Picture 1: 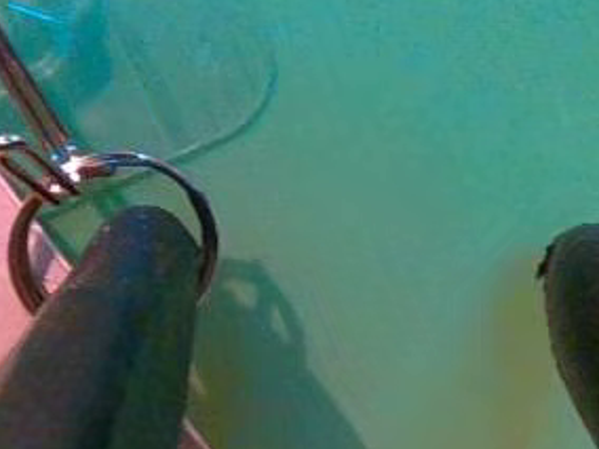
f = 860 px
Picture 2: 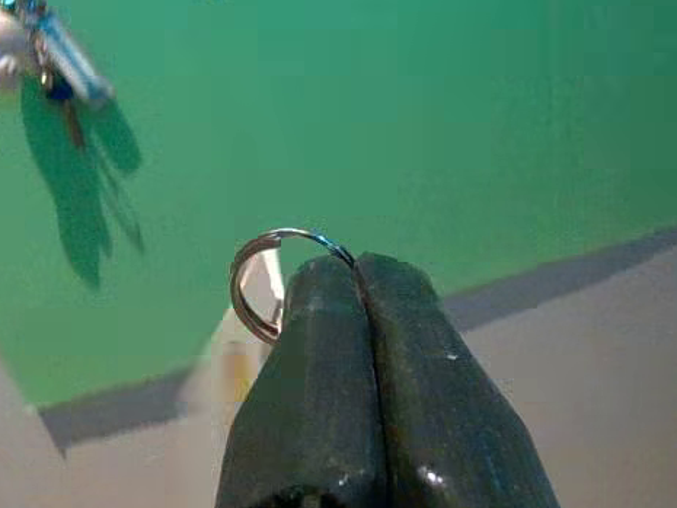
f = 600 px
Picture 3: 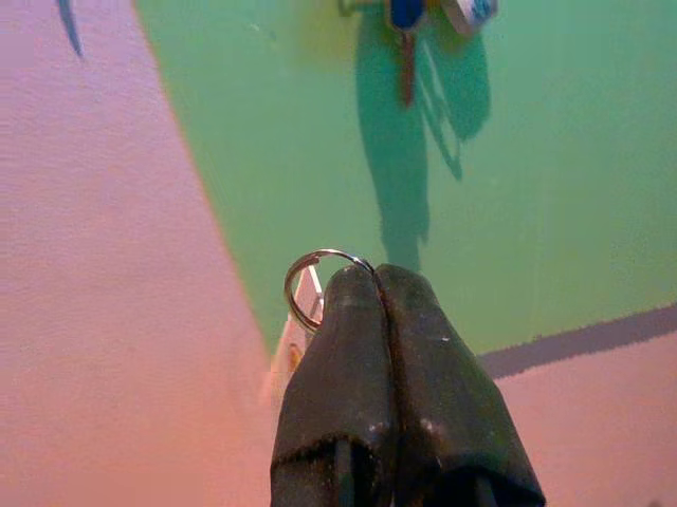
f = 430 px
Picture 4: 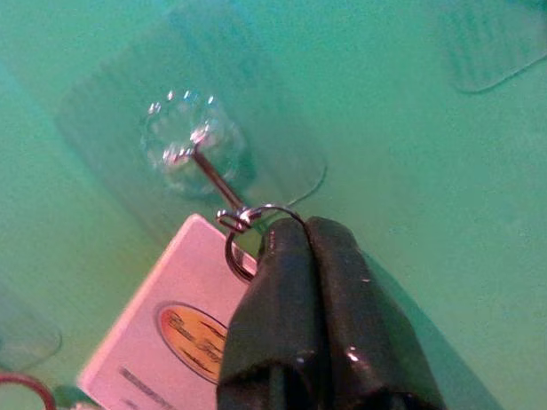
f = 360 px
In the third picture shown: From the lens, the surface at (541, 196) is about 8.7 in away.
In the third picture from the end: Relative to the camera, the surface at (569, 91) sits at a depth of 15.9 in.
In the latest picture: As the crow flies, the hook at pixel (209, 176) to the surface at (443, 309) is 3.3 in.
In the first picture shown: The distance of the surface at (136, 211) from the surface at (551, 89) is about 2.2 in.
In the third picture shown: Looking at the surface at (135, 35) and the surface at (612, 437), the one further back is the surface at (612, 437).
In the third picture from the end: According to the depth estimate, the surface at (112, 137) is 13.4 in from the camera.
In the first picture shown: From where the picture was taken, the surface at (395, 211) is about 4.5 in away.
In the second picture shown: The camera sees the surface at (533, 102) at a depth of 15.8 in.
